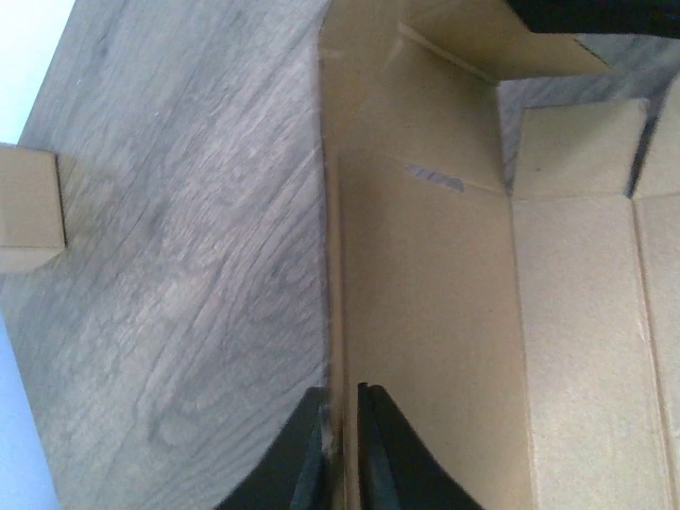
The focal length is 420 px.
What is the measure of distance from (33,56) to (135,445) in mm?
456

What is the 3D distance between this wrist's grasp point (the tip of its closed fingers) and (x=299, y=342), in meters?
0.177

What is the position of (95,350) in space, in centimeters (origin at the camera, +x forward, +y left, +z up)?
(41.2, 24.9, -9.1)

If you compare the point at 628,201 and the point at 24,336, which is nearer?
the point at 628,201

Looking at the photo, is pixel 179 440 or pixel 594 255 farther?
pixel 179 440

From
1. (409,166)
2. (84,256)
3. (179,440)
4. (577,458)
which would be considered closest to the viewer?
(409,166)

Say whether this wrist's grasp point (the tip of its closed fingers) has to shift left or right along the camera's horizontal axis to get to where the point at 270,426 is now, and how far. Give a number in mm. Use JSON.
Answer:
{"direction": "left", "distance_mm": 51}

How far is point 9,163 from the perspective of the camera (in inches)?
16.43

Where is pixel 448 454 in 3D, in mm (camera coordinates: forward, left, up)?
(120, -30, -57)

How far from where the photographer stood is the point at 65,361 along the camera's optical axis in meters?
0.447

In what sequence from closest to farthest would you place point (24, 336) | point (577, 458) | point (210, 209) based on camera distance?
point (577, 458)
point (210, 209)
point (24, 336)

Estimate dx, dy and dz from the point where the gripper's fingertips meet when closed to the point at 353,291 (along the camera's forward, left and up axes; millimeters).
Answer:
(11, -2, 26)

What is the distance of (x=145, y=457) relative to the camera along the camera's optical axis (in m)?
0.364

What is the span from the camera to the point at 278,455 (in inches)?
2.43

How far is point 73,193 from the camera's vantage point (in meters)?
0.437

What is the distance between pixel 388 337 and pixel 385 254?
0.022 metres

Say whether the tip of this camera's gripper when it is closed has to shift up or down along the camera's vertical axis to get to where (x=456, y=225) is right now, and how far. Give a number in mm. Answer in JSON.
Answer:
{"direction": "up", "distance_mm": 46}

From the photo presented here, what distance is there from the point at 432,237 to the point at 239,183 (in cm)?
20.4

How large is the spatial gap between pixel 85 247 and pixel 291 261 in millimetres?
277

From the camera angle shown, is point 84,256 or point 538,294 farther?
point 84,256

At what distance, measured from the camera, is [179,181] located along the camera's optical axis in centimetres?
33.8

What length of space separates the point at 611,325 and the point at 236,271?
9.09 inches

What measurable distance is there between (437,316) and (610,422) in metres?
0.082

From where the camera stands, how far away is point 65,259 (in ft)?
1.468

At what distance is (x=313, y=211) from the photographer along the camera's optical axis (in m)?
0.262

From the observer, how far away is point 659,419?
14.5 centimetres

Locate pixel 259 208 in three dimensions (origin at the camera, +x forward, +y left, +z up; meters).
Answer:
(0.287, 0.058, 0.034)
